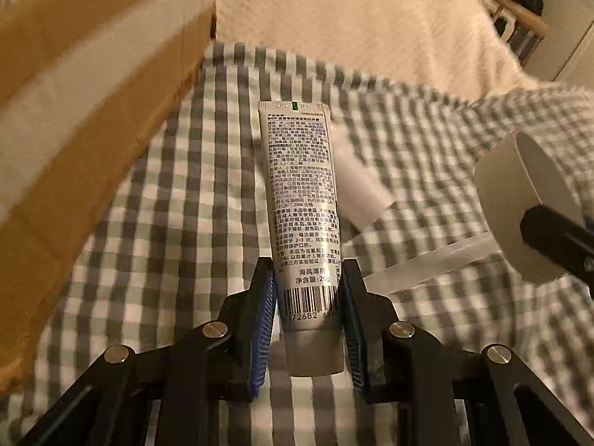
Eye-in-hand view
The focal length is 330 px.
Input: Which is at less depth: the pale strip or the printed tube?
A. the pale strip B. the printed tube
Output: B.
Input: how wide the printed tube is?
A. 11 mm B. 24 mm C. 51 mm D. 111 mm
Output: B.
